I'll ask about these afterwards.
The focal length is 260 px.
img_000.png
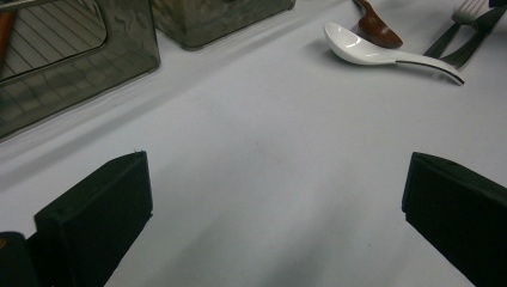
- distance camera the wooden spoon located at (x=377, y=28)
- around 24.3 cm
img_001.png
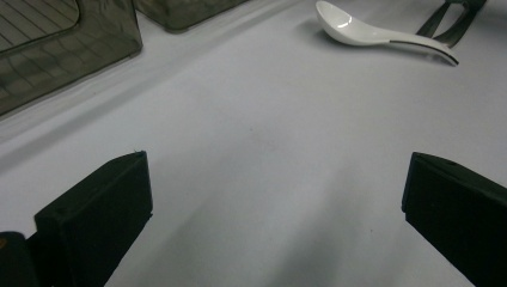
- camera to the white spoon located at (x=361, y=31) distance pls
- around 21.5 cm
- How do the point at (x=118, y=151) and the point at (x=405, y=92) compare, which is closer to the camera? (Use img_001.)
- the point at (x=118, y=151)
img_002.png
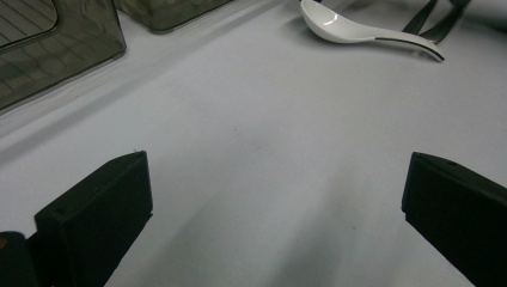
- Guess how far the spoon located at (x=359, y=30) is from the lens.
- around 21.7 cm
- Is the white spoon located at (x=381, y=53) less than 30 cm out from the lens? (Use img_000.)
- yes
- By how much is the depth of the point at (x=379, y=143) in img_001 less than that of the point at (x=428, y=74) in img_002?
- 5.3 cm
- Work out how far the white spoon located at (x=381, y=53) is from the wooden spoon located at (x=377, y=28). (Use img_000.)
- around 3.6 cm
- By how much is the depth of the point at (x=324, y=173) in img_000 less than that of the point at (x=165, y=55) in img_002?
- 3.1 cm
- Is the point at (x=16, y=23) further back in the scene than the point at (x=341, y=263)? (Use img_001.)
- yes
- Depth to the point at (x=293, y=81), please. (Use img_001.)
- around 18.4 cm
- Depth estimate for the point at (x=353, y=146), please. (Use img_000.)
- around 17.0 cm
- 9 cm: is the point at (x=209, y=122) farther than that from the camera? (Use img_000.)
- yes
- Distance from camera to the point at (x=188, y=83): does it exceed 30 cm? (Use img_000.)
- no
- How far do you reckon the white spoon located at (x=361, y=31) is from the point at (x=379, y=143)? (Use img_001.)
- around 10.8 cm
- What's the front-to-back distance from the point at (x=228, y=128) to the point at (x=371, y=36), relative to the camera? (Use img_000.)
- around 6.8 cm
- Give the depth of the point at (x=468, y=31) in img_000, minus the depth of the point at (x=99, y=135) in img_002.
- 15.6 cm
